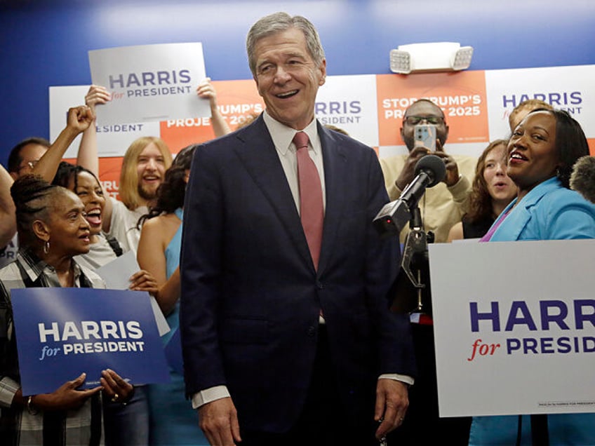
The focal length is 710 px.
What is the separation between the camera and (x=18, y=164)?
3.86m

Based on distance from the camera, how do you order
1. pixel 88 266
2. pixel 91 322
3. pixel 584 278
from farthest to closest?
pixel 88 266 > pixel 91 322 > pixel 584 278

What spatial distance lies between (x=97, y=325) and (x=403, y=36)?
2375mm

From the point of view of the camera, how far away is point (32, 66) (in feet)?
13.3

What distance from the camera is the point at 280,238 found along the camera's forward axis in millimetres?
2275

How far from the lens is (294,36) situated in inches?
93.3

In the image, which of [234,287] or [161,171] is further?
[161,171]

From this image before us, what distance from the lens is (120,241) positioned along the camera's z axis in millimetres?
3668

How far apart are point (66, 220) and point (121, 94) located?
96cm

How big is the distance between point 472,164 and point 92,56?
82.8 inches

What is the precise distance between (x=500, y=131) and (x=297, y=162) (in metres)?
1.91

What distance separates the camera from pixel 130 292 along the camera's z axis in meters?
2.95

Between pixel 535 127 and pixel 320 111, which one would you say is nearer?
pixel 535 127

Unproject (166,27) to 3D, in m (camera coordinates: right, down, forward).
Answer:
(-0.76, -1.13, 4.09)

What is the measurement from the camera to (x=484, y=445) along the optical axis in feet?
8.38

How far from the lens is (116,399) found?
109 inches

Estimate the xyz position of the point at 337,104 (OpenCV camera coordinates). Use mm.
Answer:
(228, -671, 3990)

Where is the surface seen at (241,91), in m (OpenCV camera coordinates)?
(-0.32, -0.75, 4.04)

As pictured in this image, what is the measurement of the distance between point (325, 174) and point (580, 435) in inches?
49.3

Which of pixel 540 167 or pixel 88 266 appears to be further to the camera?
pixel 88 266

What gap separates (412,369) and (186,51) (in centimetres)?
226

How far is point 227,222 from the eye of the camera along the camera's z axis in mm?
2270

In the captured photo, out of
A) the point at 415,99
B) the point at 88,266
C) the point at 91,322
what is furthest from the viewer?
the point at 415,99
